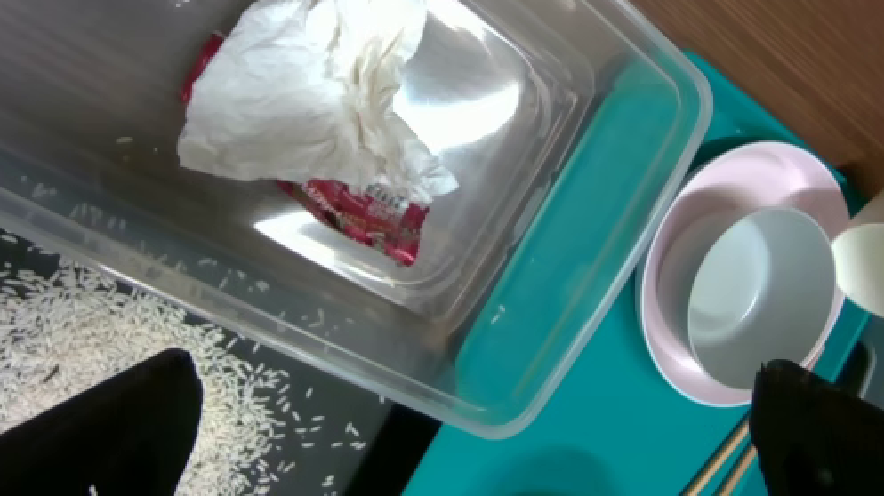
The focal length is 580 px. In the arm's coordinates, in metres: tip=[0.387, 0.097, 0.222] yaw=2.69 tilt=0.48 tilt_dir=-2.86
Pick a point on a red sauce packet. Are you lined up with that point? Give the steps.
Red sauce packet: pixel (360, 203)
Going straight down, the gripper lands at: (332, 195)
Error right in the image ≈ 0.013 m
Error up in the image ≈ -0.005 m
Image right, in the arm's axes = (cos(yaw), sin(yaw)) = (cos(2.69), sin(2.69)) = (-0.900, 0.436)
Image up, in the arm's axes = (-sin(yaw), cos(yaw)) = (-0.436, -0.900)
Move = error right · image right + error up · image up = 0.013 · (-0.900, 0.436) + (-0.005) · (-0.436, -0.900) = (-0.010, 0.010) m
New position = tip + move = (0.387, 0.097) + (-0.010, 0.010) = (0.377, 0.107) m
Length of the move = √((-0.010)² + 0.010²) = 0.014 m
Lined up (within 0.02 m)? 0.014 < 0.02, so yes
